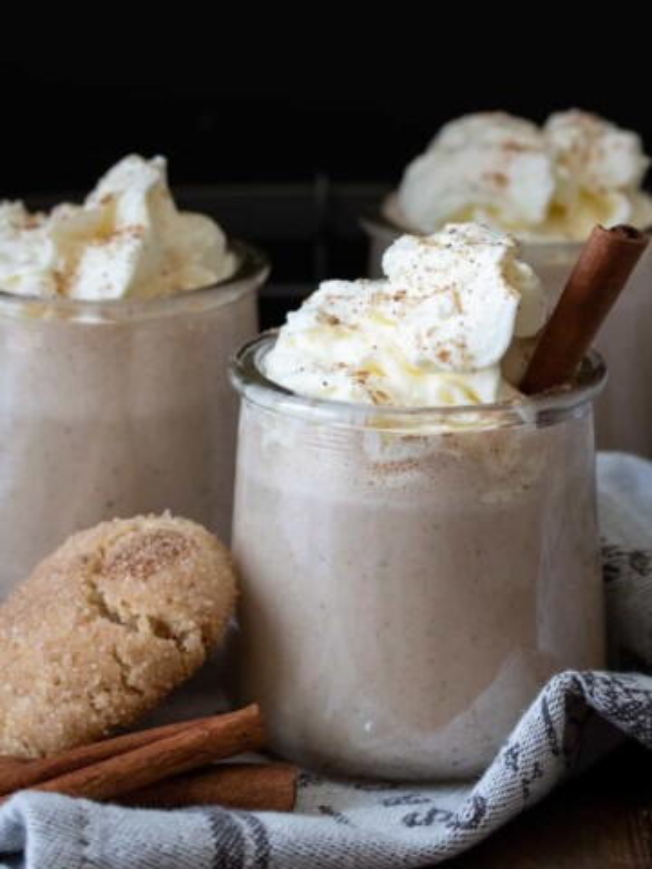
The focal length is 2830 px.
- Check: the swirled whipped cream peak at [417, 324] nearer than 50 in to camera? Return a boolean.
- True
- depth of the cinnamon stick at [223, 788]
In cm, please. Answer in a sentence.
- The cinnamon stick at [223, 788] is at a depth of 55.7 cm.
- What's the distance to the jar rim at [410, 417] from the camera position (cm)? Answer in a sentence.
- In this image, the depth of the jar rim at [410, 417] is roughly 55.0 cm.
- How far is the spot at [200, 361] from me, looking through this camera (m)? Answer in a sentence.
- In this image, the depth of the spot at [200, 361] is roughly 0.643 m.
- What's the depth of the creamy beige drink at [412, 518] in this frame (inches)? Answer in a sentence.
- Seen from the camera, the creamy beige drink at [412, 518] lies at a depth of 21.9 in.
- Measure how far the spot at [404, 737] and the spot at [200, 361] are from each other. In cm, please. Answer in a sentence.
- The segment joining the spot at [404, 737] and the spot at [200, 361] has a length of 11.6 cm.
